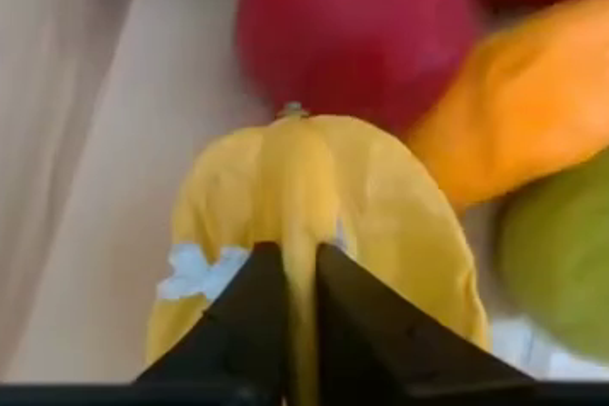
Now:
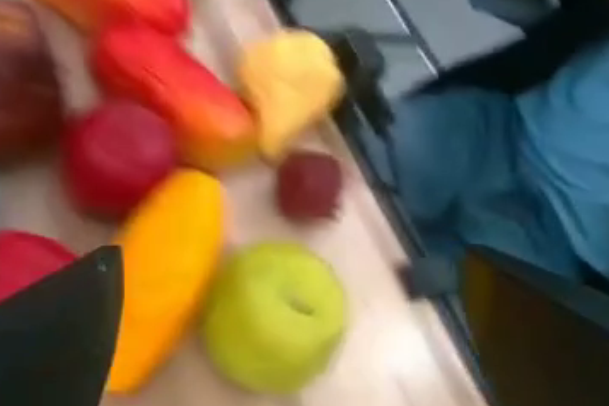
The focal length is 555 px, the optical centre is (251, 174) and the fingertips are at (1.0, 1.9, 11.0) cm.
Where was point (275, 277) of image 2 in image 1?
out of view
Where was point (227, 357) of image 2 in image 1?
[549, 269]
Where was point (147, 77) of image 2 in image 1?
out of view
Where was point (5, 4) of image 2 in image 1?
out of view
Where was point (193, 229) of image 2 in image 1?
out of view
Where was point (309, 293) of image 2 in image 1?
out of view
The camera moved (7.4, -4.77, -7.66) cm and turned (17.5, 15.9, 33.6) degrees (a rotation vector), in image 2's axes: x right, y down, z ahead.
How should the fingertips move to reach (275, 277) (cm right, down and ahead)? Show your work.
In image 1: out of view, so can't triangulate
Depth by eye ≈ 26.6 cm
Right of the camera = (x - centre x) · depth / focal length = (275 - 251) · 26.6 / 555 = 1.2 cm
Down from the camera = (y - centre y) · depth / focal length = (277 - 174) · 26.6 / 555 = 4.9 cm
Offset = (right, down, depth) - fingertips = (1.2, 4.9, 26.6) - (1.0, 1.9, 11.0) = (0.2, 3.0, 15.6) cm
Would the fingertips close on that exact spot? no
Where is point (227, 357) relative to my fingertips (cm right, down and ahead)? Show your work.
In image 1: (549, 269)
Lens distortion: small
With the camera's turn undone = (549, 269) rotated by (-17.5, -15.9, -33.6) degrees = (438, 292)
Shift in x = 438 - 227 = 211 px
Pixels from centre = 438 - 251 = 187 px
Depth = (focal length · move right - pixels from centre · move ahead) / shift = (555 · 7.4 - 187 · (-7.66)) / 211 = (4107 - (-1432.42)) / 211 = 5539.42 / 211 = 26.3 cm
Right of the camera = (x - centre x) · depth / focal length = (227 - 251) · 26.3 / 555 = -1.1 cm
Down from the camera = (y - centre y) · depth / focal length = (357 - 174) · 26.3 / 555 = 8.7 cm
Offset = (right, down, depth) - fingertips = (-1.1, 8.7, 26.3) - (1.0, 1.9, 11.0) = (-2.1, 6.8, 15.3) cm
Would the fingertips close on that exact spot? no
